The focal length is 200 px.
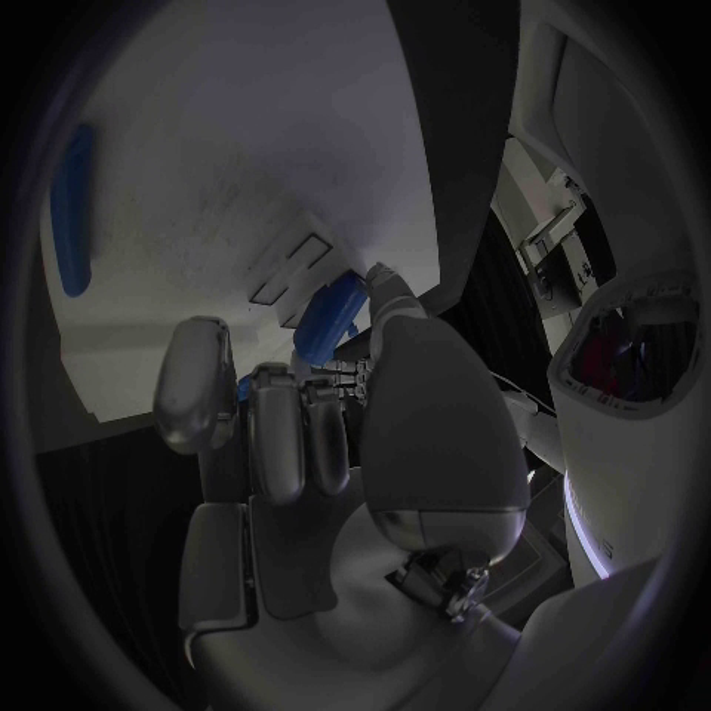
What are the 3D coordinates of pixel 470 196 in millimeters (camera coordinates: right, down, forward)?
(104, -110, 134)

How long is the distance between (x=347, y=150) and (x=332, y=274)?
0.204 feet

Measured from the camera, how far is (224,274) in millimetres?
99

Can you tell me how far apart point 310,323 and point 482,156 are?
159mm

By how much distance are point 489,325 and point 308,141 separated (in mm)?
1334

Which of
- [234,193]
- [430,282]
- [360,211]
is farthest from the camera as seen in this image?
[430,282]

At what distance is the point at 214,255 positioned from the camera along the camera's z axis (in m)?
0.084

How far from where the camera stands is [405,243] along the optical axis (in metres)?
0.162

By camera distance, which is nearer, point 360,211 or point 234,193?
point 234,193

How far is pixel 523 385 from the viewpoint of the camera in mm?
942

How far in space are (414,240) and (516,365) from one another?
1.292 metres

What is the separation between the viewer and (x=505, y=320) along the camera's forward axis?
100.9cm

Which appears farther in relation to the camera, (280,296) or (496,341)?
(496,341)

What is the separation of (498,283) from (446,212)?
1.225 meters

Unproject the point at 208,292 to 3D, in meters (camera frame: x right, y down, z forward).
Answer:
(-0.088, -0.031, 0.103)

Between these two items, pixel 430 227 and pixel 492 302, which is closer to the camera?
pixel 430 227

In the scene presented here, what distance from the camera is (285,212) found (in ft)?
0.283

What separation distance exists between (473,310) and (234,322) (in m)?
1.299

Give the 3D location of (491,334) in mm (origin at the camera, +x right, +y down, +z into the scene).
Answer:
(874, -104, 1061)

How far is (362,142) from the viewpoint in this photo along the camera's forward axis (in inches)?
2.74

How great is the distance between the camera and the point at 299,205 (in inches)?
3.40

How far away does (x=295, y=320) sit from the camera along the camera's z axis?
14.8 cm

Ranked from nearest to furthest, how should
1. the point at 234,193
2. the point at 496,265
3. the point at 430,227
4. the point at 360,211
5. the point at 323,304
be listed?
the point at 234,193 < the point at 360,211 < the point at 323,304 < the point at 430,227 < the point at 496,265
